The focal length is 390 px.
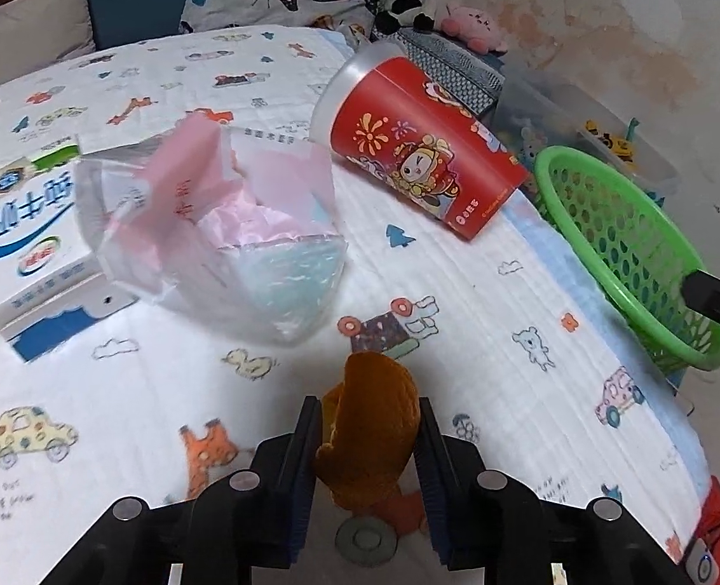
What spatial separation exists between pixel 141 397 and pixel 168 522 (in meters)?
0.085

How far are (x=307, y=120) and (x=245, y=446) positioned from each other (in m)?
0.247

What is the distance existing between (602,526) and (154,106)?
14.37 inches

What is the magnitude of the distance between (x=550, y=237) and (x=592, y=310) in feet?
0.201

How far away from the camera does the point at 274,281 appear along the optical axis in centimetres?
16.6

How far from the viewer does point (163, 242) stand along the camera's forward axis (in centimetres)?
12.7

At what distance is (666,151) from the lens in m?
0.700

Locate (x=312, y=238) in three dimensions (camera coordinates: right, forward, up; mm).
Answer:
(-21, 170, 24)

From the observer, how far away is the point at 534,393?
17.7 cm

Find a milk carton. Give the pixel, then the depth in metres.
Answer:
(34,241), 0.120 metres

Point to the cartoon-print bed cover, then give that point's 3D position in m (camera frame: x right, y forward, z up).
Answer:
(47, 450), at (-0.127, 0.110, -0.062)

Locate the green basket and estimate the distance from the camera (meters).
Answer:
(625, 247), 0.412 meters

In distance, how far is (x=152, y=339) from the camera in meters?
0.153

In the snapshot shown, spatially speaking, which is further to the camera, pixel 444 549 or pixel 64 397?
pixel 64 397

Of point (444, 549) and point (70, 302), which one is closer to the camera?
point (444, 549)

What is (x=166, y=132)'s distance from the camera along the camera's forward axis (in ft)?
0.809

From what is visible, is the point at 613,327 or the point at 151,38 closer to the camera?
the point at 613,327

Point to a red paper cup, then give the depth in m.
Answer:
(422, 145), 0.198 m

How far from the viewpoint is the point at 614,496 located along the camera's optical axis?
0.148 m

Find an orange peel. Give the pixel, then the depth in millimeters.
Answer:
(372, 425), 98 millimeters

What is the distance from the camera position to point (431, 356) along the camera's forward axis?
7.03 inches

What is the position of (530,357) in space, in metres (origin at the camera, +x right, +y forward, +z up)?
(0.090, 0.191, -0.034)
